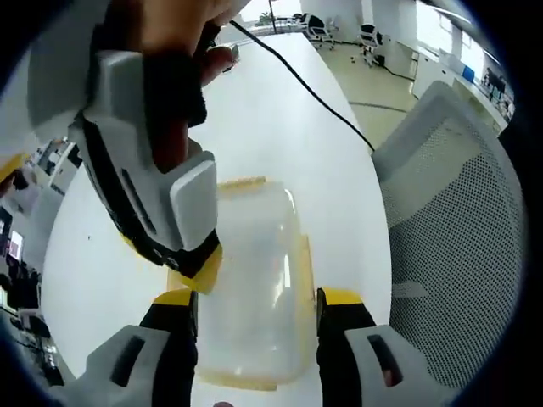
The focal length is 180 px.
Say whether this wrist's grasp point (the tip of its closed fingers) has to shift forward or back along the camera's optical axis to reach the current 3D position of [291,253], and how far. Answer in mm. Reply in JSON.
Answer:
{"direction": "forward", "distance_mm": 76}

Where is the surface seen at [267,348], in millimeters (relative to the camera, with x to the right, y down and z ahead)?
(2, 156, 149)

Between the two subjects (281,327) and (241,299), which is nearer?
(281,327)

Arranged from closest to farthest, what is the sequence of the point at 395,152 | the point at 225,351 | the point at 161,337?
the point at 161,337, the point at 225,351, the point at 395,152

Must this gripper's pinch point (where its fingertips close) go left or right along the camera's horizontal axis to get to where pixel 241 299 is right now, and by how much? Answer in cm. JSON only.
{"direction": "left", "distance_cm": 2.5}

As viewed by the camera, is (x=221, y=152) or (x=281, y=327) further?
(x=221, y=152)

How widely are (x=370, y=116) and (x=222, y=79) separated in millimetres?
1573

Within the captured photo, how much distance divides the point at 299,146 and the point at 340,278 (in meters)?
0.21

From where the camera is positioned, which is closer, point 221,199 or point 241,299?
point 241,299

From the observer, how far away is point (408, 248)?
178 millimetres

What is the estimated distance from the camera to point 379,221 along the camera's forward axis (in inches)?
7.65

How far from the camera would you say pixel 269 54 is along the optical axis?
62.3 cm

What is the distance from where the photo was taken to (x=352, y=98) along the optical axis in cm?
160.2

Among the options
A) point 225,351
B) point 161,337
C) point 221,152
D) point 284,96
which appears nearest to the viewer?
point 161,337

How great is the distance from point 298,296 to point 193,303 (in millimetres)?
133

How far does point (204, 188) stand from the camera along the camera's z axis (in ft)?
0.18

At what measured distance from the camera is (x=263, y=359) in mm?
143

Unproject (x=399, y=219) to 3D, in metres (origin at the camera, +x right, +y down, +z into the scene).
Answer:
(0.191, 0.020, 0.205)

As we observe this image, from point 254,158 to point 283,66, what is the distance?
0.47 metres

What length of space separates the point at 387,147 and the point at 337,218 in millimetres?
141

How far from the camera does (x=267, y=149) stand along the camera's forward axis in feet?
0.94

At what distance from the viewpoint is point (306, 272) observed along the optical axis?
186 millimetres

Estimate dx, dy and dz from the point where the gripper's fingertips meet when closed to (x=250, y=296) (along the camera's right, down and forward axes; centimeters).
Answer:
(-1.4, 5.2, 6.0)

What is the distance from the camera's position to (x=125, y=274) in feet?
0.73

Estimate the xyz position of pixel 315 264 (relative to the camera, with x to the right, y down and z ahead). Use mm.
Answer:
(55, 67, 188)

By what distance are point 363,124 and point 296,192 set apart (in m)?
1.63

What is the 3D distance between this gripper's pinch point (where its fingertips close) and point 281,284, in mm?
73
